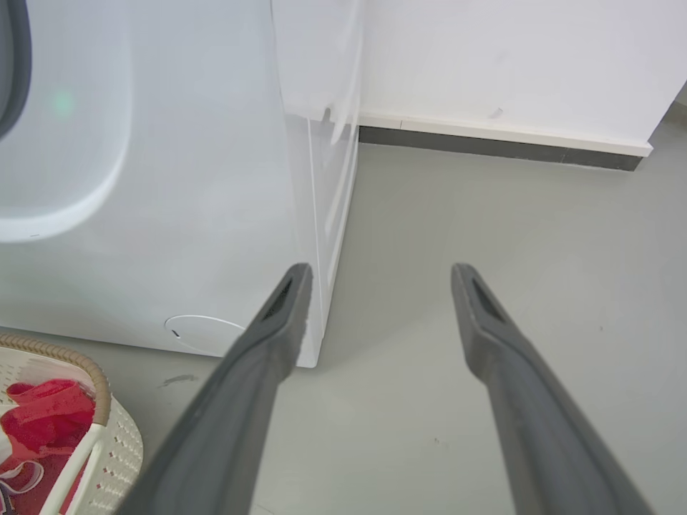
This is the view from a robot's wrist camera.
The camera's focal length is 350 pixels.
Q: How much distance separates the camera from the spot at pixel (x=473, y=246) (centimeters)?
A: 64.2
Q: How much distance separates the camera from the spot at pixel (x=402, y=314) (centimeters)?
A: 55.1
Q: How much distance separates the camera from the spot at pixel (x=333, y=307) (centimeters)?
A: 56.3
